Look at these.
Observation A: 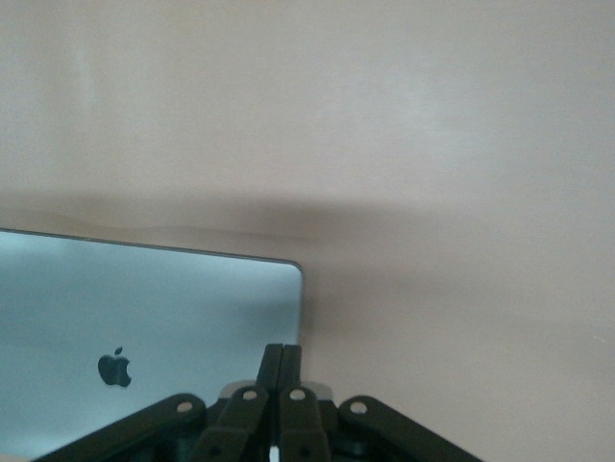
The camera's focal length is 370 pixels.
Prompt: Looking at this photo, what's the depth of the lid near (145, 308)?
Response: about 29.9cm

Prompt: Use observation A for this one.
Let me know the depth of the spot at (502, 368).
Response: about 28.9cm

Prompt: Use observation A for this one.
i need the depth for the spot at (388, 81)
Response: about 26.2cm

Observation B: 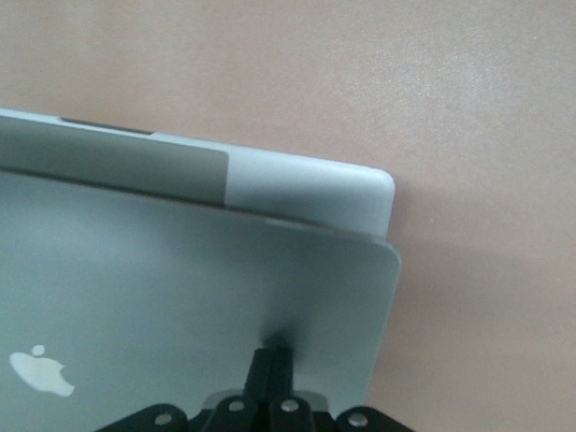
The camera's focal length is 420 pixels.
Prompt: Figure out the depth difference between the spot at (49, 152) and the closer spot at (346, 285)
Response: about 4.9cm

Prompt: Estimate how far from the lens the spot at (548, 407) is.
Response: about 21.2cm

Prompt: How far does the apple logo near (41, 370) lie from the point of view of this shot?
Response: about 22.3cm

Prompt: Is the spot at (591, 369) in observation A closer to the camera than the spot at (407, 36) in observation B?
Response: no

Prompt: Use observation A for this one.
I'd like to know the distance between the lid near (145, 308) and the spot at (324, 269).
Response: about 14.8cm

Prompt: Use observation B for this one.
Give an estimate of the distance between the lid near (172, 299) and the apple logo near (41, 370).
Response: about 9.4cm

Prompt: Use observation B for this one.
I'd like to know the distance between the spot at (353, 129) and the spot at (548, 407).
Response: about 18.0cm

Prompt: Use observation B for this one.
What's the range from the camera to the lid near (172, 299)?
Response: about 19.4cm

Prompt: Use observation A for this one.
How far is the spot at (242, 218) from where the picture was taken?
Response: about 28.9cm

